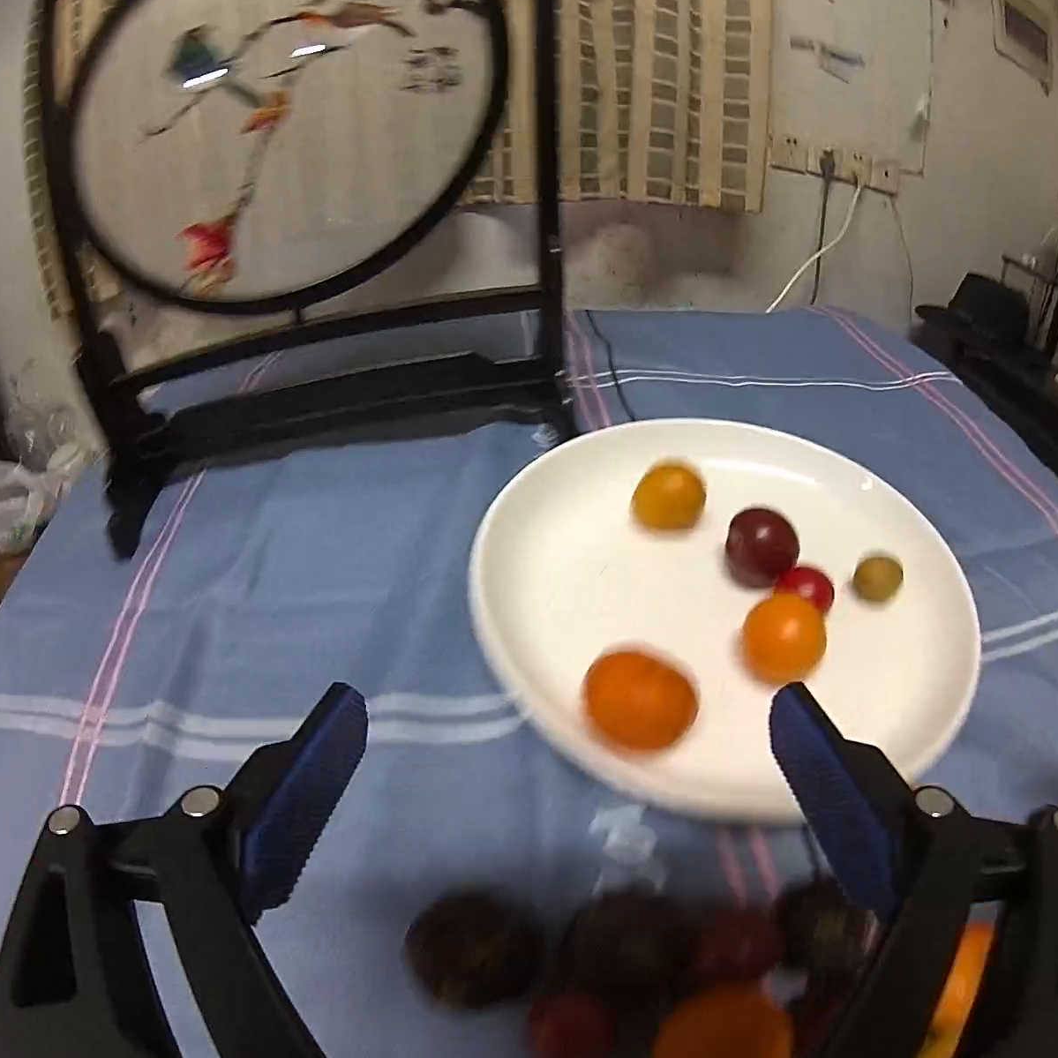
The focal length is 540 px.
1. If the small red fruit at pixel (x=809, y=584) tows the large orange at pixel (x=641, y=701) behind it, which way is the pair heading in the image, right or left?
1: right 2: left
1
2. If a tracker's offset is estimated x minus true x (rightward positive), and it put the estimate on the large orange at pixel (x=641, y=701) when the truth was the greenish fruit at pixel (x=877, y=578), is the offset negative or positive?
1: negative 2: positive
1
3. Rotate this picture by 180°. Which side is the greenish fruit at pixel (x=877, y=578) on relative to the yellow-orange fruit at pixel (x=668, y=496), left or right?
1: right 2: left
2
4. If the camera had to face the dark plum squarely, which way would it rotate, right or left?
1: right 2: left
1
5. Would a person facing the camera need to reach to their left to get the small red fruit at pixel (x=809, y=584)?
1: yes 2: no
1
